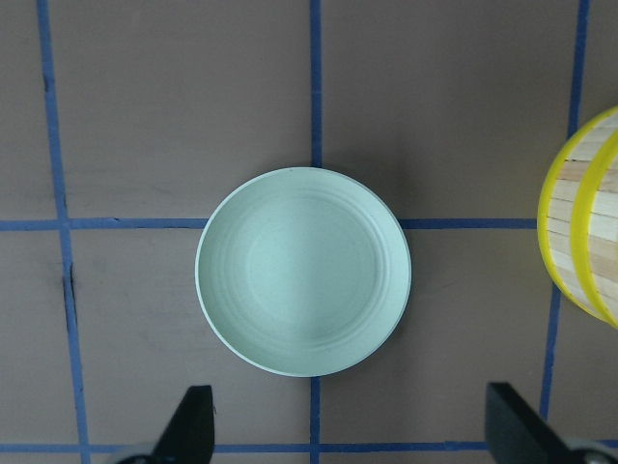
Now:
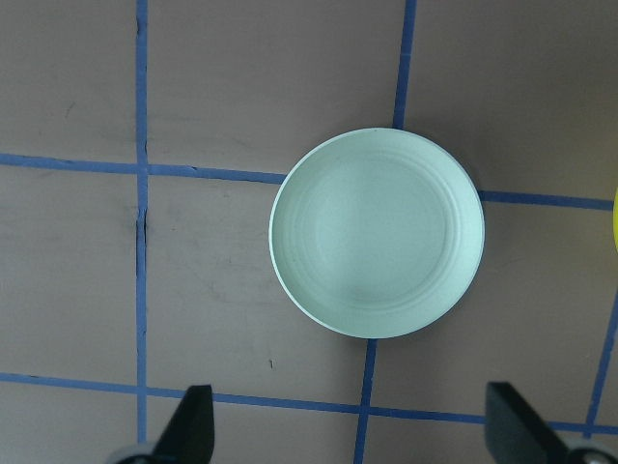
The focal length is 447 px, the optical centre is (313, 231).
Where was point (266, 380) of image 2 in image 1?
hidden
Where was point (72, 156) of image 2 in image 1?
out of view
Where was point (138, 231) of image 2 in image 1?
[65, 287]
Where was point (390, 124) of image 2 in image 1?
[309, 161]
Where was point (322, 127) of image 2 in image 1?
[241, 168]
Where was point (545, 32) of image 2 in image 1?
[451, 60]
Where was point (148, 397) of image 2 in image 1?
[92, 455]
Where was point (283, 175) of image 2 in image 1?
[206, 220]
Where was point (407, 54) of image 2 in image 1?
[318, 91]
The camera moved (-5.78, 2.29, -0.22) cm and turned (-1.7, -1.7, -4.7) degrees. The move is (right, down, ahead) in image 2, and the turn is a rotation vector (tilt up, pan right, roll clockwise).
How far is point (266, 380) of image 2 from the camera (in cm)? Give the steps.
In image 1: hidden, so can't triangulate
Depth ≈ 48.0 cm
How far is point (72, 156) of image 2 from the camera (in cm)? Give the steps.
In image 1: out of view, so can't triangulate
Depth ≈ 43.8 cm
